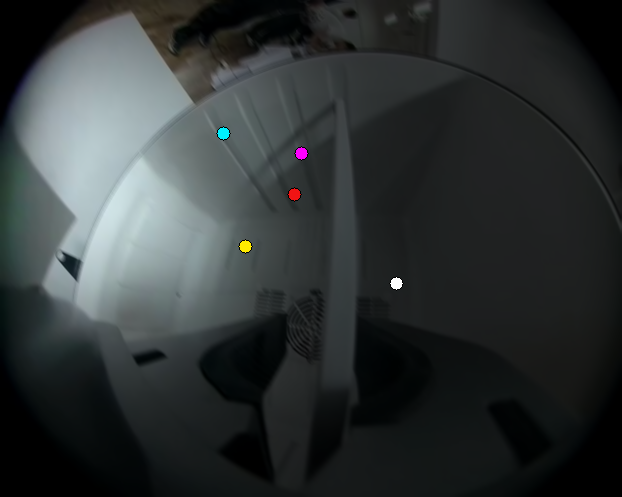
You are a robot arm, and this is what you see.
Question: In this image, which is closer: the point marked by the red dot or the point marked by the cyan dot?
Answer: point marked by the cyan dot

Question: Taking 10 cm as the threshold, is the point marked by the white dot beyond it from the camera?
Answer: Yes.

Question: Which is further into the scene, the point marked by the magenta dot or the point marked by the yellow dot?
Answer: point marked by the yellow dot

